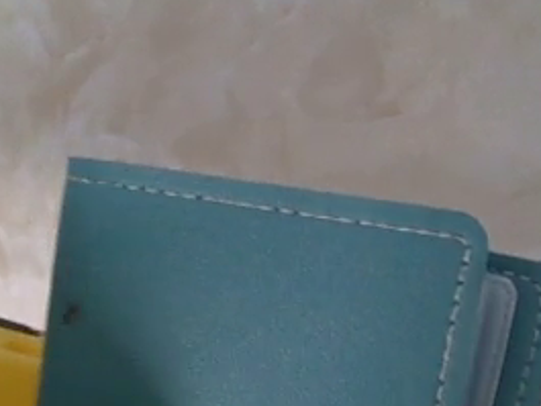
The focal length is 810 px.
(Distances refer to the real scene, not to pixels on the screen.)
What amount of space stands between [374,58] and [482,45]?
1.27 inches

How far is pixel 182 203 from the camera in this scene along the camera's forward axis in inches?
4.50

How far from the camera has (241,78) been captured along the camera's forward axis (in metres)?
0.262

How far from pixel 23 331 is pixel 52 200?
0.499ft

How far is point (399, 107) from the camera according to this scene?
225mm

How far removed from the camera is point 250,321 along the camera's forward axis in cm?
11.3

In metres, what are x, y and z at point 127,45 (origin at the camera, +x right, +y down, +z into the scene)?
(-0.050, -0.054, 0.297)

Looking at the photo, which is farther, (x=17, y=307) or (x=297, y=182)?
(x=17, y=307)

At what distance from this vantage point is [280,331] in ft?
0.366

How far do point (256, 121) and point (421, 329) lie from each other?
15.7 centimetres

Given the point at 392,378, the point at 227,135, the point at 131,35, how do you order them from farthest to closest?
the point at 131,35
the point at 227,135
the point at 392,378

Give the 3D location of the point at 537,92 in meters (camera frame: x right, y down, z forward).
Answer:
(0.066, -0.027, 0.201)

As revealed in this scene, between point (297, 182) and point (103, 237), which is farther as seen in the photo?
point (297, 182)

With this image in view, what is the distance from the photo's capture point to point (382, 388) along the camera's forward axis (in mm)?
108

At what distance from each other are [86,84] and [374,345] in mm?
226

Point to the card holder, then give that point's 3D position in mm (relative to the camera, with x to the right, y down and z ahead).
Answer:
(250,356), at (-3, 22, 113)

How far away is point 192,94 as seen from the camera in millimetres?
274

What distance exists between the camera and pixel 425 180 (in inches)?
8.52
